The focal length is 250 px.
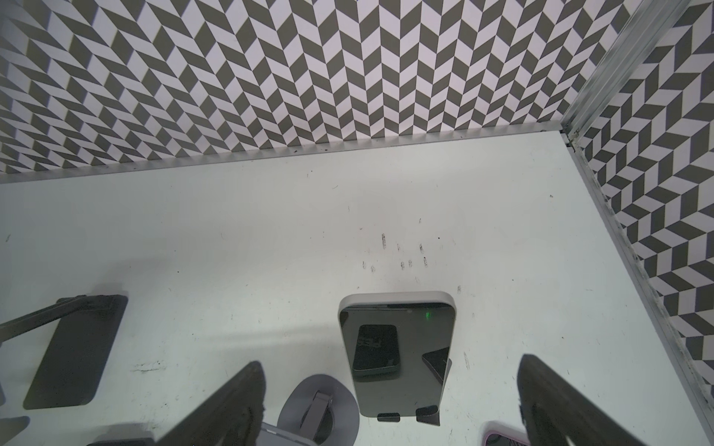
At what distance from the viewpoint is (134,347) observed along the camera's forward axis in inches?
11.81

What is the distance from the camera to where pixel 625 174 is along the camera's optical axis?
0.370m

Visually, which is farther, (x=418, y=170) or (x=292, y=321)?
(x=418, y=170)

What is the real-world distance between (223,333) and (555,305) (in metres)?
0.405

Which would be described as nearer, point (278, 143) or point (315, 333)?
point (315, 333)

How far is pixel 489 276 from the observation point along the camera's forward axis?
321mm

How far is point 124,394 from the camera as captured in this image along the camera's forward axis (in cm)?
28.0

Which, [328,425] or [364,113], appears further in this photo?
[364,113]

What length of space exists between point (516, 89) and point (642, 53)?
0.142 metres

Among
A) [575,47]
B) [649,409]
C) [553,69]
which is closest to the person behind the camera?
[649,409]

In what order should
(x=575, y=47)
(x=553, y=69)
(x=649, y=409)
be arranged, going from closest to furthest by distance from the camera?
1. (x=649, y=409)
2. (x=575, y=47)
3. (x=553, y=69)

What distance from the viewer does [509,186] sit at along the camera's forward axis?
14.79 inches

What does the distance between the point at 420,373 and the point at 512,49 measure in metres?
0.381

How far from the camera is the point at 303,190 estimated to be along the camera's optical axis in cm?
38.5

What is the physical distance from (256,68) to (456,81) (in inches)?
10.69

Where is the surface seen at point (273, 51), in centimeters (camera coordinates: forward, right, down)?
(30.3, -13.2, -21.0)

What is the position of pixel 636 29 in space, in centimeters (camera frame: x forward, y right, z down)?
(30.6, 31.1, -23.9)

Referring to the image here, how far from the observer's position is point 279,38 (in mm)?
293

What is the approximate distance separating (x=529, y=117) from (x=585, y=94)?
7.6 cm

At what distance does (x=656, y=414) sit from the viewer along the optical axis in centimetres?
25.5

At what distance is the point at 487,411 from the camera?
0.261 m

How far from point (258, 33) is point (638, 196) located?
536mm

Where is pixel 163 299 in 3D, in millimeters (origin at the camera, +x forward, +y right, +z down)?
(323, -284, 79)
